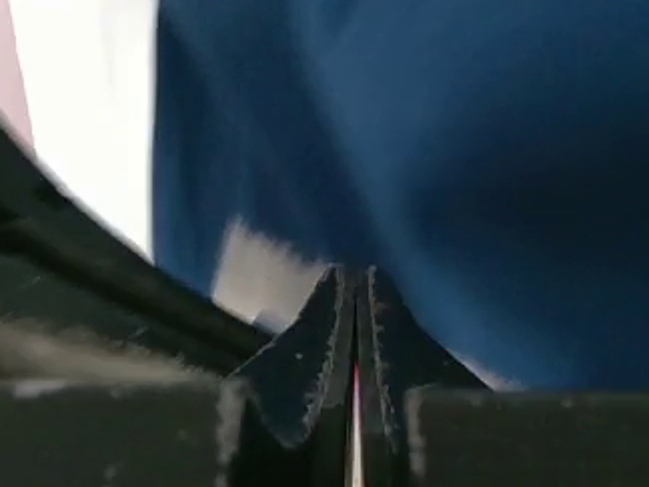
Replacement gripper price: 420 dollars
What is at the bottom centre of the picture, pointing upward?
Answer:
The gripper's dark fingers
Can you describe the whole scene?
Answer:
A large expanse of dark blue, softly folded material fills the upper right, with a bright white area and a bit of pink at the upper left. Dark gripper fingers meet at the bottom centre, and a dark curved band runs diagonally across the left side. The view is close up and quite blurry.
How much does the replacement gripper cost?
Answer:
The replacement gripper costs 420 dollars.
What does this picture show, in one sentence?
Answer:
A blurry close-up from a gripper camera shows dark gripper fingers in front of a large piece of dark blue fabric.
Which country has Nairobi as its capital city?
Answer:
Kenya
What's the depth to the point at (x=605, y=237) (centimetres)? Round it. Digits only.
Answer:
16
